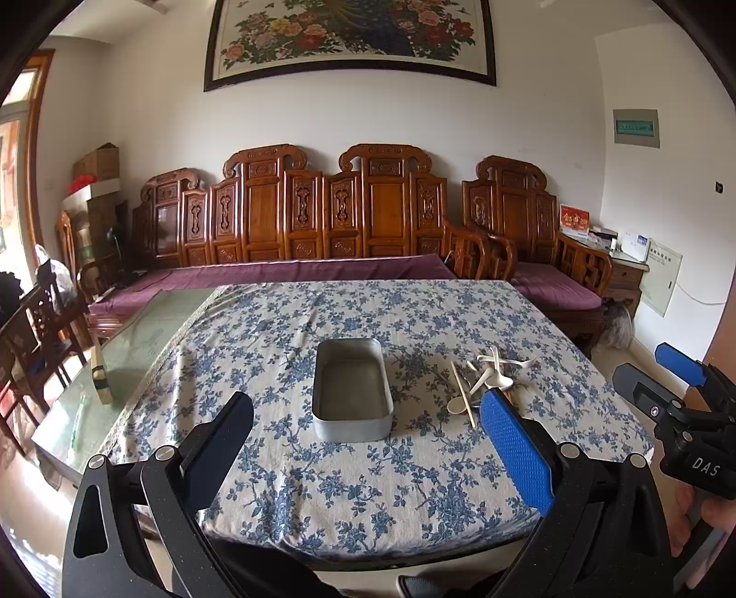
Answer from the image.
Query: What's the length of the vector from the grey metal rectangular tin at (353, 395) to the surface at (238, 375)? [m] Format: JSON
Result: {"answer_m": 0.24}
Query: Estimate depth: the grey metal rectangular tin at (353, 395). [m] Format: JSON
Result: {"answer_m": 0.49}
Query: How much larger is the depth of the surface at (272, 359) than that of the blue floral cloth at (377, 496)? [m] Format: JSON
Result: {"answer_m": 0.26}
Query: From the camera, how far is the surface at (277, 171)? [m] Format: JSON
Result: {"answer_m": 1.41}
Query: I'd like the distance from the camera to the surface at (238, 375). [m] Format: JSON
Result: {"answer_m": 0.53}
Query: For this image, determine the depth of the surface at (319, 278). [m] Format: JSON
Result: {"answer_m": 1.29}
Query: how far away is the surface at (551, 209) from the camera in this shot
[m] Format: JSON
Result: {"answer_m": 1.50}
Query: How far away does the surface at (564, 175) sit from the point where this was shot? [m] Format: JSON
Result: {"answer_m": 1.45}
